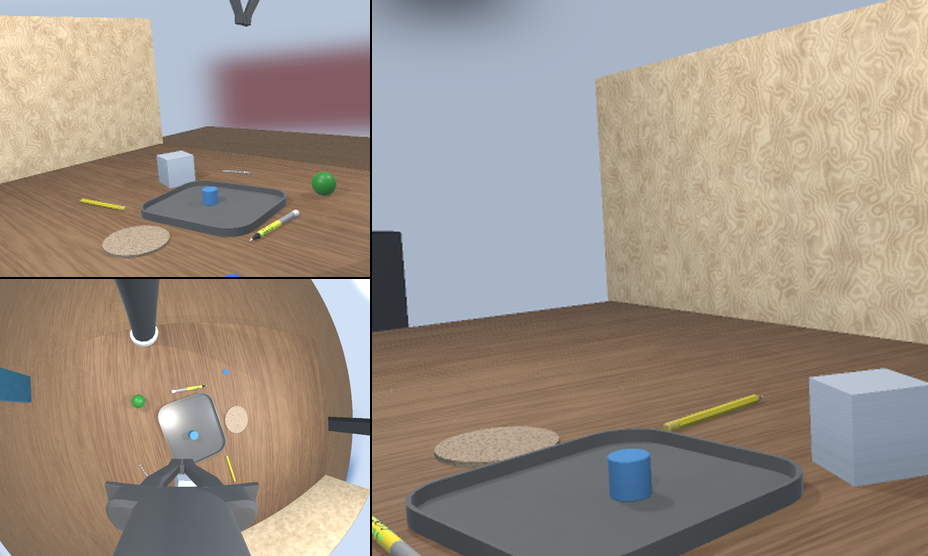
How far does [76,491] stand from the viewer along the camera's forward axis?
1136mm

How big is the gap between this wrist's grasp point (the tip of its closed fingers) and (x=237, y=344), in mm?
506

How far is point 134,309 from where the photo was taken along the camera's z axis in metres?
0.232

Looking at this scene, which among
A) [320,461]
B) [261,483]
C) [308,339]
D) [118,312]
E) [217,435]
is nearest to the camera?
[217,435]

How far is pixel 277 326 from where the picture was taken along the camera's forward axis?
5.072ft

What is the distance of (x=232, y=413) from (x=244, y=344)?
0.275 m

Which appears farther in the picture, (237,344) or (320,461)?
(320,461)

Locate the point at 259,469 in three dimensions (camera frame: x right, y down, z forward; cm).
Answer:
(30.0, 21.1, 54.3)

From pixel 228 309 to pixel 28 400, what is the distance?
236.1 centimetres

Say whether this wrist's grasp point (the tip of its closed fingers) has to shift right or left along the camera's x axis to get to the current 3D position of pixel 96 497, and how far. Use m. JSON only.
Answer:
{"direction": "left", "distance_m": 0.861}

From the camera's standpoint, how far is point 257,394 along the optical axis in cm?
52.6

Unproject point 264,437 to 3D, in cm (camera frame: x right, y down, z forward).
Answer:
(31.2, 8.0, 54.1)

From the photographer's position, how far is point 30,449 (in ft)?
3.300

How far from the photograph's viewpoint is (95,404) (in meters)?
0.415

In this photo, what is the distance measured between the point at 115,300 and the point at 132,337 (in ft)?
4.397

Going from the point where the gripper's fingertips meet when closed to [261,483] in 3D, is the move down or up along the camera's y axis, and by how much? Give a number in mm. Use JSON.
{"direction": "down", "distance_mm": 223}

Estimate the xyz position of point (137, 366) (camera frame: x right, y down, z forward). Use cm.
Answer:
(-14.7, -15.8, 43.8)

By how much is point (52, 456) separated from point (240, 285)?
302.8cm

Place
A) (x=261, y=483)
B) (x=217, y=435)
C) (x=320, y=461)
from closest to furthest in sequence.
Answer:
(x=217, y=435)
(x=261, y=483)
(x=320, y=461)

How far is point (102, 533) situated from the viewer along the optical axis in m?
1.188

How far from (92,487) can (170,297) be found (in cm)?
207.8

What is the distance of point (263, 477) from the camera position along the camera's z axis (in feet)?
1.805

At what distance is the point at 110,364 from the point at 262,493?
0.776 meters

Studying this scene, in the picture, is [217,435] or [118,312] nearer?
[217,435]

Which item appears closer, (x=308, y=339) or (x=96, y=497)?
(x=308, y=339)

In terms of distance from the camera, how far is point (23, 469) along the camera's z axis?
97.1 centimetres

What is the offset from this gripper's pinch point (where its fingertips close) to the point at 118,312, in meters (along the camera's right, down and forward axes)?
(-0.651, -1.097, 0.986)
